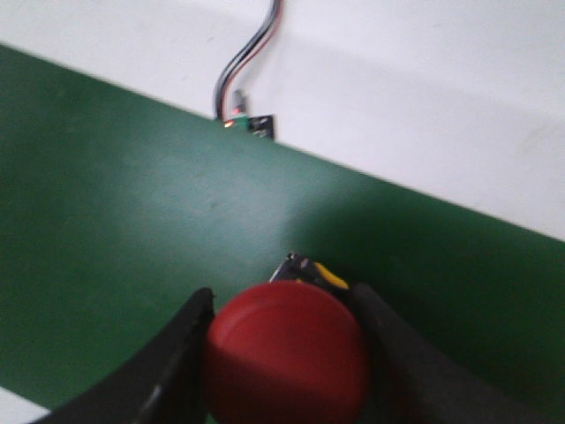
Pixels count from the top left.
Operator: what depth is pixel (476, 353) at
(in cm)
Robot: I'd say 18.3 centimeters.
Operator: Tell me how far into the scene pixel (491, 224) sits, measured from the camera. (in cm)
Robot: I'd say 18.4 centimeters.
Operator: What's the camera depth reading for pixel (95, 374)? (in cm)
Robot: It's roughly 19.9 centimeters from the lens.
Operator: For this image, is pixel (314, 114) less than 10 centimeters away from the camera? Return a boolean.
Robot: False
